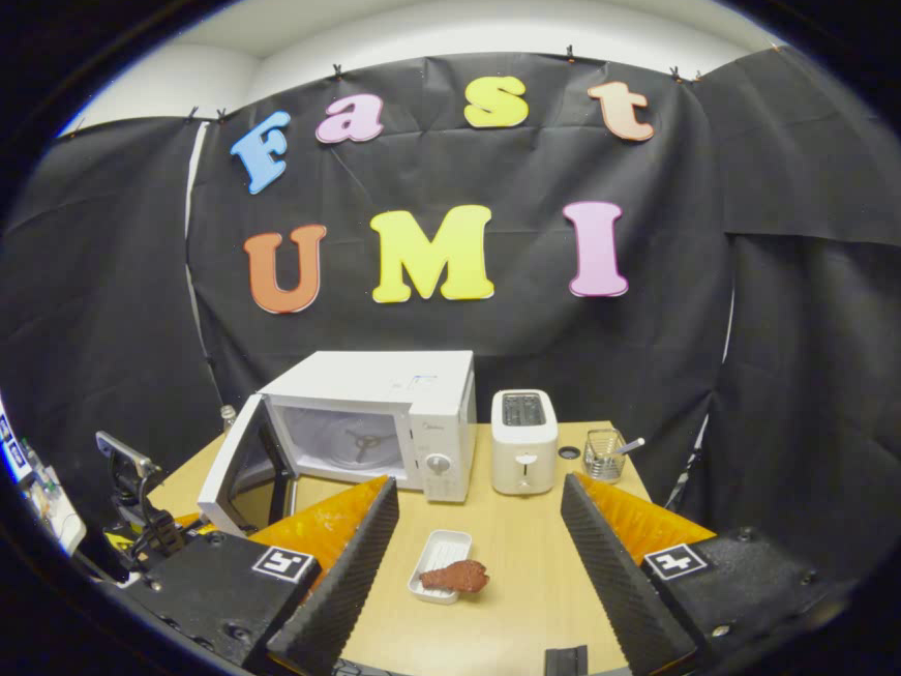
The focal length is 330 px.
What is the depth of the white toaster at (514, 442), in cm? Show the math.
Actual size: about 11.7 cm
Opposite edges: (492, 442), (556, 442)
Size in the image = 556 - 492 = 64 px
Distance from the camera = focal length * actual size / size in the image = 330 * 11.7 / 64 = 60.3 cm
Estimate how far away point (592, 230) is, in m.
0.82
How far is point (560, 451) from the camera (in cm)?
74.9
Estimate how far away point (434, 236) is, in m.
0.91
